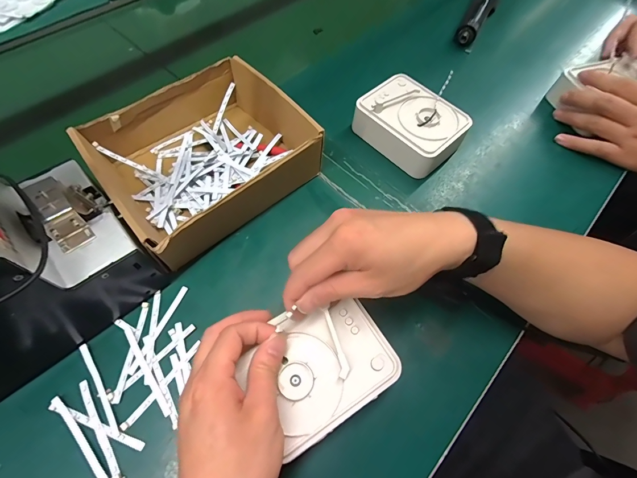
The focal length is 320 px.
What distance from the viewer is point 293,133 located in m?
0.387

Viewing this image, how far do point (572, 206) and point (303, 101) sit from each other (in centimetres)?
101.4

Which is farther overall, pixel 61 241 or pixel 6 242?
pixel 61 241

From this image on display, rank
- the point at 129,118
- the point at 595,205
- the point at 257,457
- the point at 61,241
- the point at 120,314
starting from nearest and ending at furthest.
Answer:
the point at 257,457
the point at 61,241
the point at 120,314
the point at 129,118
the point at 595,205

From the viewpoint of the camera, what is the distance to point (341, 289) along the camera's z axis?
24.3 cm

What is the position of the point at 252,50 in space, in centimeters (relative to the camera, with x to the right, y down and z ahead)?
(-22.2, -63.6, 106.9)

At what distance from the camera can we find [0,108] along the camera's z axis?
0.468 metres

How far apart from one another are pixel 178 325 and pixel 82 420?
103 millimetres

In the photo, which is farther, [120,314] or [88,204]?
[120,314]

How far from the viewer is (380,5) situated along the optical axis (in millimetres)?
857

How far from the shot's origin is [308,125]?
1.145 ft

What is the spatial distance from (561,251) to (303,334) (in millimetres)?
230

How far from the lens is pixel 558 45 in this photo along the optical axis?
0.819 meters

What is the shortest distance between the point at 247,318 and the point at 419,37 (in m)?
0.983

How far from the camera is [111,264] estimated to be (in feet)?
0.827

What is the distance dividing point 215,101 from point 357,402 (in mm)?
391

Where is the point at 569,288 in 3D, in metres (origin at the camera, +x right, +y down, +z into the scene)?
(0.208, 0.041, 0.262)

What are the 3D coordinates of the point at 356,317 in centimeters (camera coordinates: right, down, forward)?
(3.4, 6.9, 27.7)

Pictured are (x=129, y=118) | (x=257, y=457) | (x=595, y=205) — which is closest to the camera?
(x=257, y=457)

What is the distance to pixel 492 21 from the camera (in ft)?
2.927

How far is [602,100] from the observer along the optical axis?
400 millimetres

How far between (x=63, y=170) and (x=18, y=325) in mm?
149

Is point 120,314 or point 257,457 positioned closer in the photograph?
point 257,457
